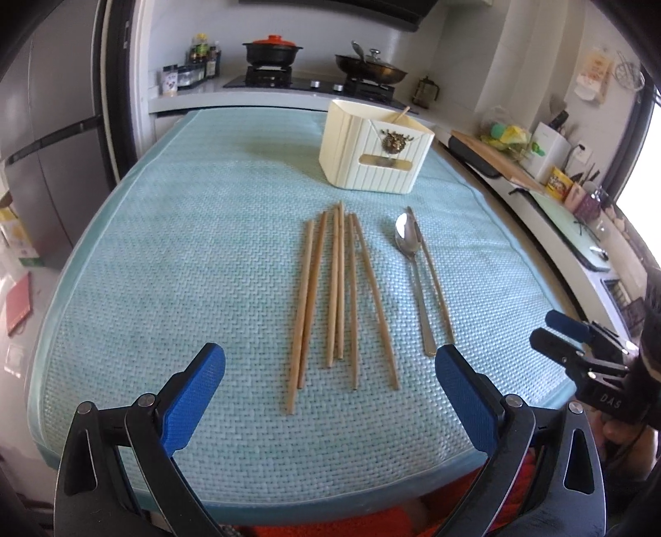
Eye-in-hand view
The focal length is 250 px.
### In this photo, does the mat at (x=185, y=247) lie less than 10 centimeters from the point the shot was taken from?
no

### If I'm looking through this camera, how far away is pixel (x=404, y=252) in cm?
31.4 centimeters

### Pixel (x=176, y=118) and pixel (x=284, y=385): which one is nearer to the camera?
pixel (x=284, y=385)

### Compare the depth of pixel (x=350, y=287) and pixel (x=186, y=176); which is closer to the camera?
pixel (x=350, y=287)

